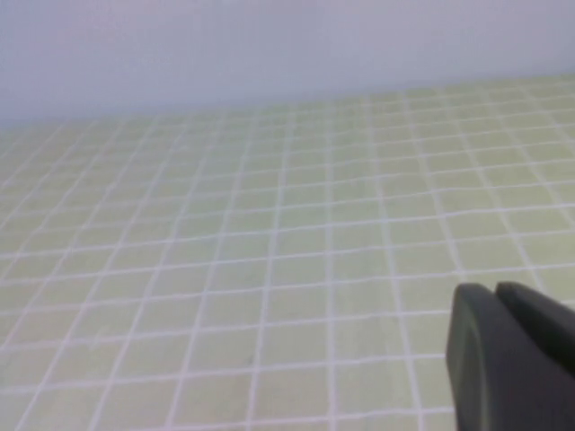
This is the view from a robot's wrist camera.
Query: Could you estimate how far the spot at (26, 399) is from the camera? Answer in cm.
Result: 36.2 centimeters or so.
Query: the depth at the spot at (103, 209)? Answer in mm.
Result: Approximately 567 millimeters.
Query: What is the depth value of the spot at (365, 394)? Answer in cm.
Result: It's 32.7 centimeters away.
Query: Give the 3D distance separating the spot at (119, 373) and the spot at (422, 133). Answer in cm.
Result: Looks like 41.7 centimeters.
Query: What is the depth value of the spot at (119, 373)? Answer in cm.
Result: I'd say 36.9 centimeters.
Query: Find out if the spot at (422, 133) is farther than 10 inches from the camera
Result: yes
